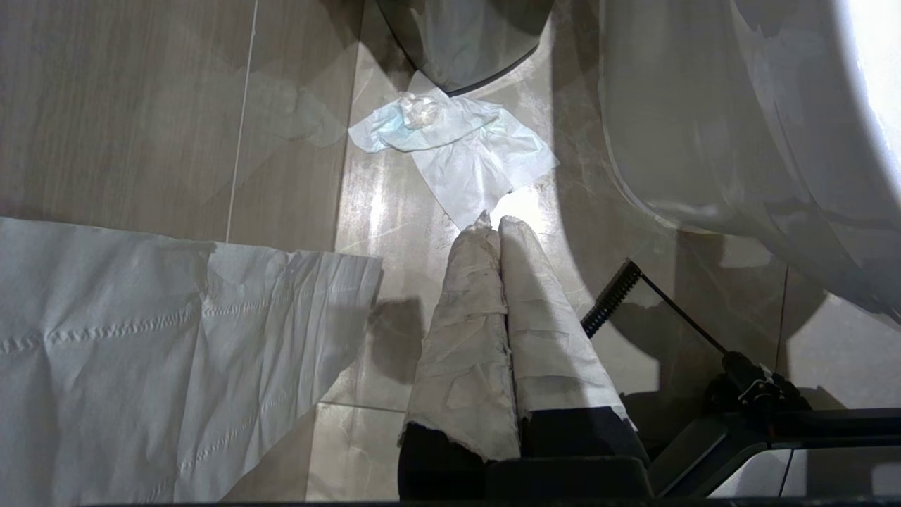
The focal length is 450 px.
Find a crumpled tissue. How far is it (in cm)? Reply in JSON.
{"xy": [457, 148], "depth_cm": 63.1}
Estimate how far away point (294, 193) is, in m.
0.49
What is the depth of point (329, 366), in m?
0.33
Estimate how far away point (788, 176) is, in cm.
25.8
